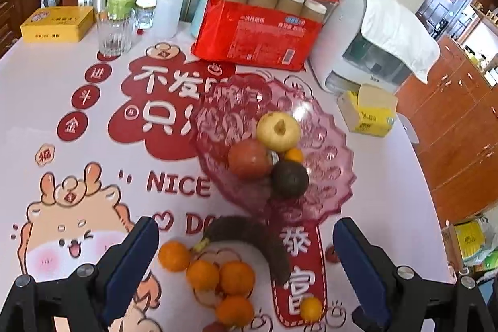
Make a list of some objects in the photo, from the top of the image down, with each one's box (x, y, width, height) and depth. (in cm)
yellow cardboard box: [21, 6, 73, 36]; 38.3 cm
clear drinking glass: [97, 10, 38, 46]; 42.6 cm
pink glass fruit plate: [191, 74, 165, 152]; 41.2 cm
yellow cardboard box: [337, 84, 61, 53]; 53.5 cm
pale yellow round fruit: [256, 111, 45, 42]; 39.4 cm
orange fruit: [283, 148, 21, 16]; 40.7 cm
dark green avocado: [271, 160, 38, 39]; 34.1 cm
dark brown banana: [193, 216, 98, 69]; 31.3 cm
orange fruit: [158, 240, 33, 32]; 26.0 cm
small dark red fruit: [324, 244, 16, 20]; 35.6 cm
orange fruit: [186, 259, 34, 32]; 25.6 cm
orange fruit: [220, 261, 36, 36]; 26.7 cm
orange fruit: [215, 295, 39, 33]; 24.1 cm
orange fruit: [300, 297, 23, 26]; 27.6 cm

